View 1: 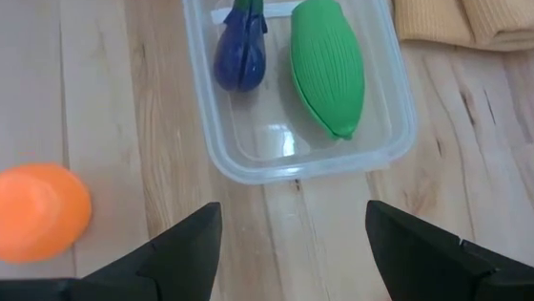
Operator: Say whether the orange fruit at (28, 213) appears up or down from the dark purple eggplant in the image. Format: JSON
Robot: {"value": "down"}
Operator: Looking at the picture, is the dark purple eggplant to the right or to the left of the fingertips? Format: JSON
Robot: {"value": "left"}
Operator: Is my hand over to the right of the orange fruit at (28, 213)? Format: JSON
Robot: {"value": true}
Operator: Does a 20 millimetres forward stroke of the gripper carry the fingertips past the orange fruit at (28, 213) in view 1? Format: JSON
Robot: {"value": false}
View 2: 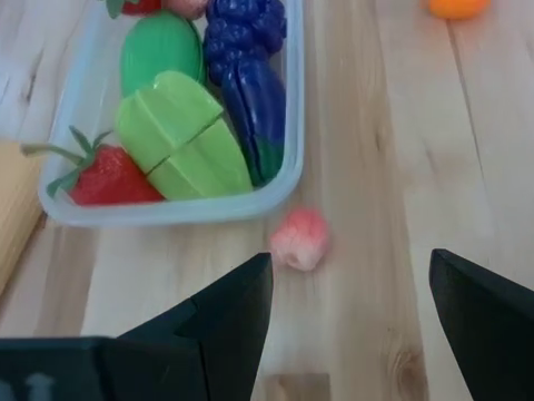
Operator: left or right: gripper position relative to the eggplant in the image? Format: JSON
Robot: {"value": "right"}
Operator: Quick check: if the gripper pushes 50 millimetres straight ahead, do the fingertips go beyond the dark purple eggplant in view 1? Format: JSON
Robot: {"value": false}
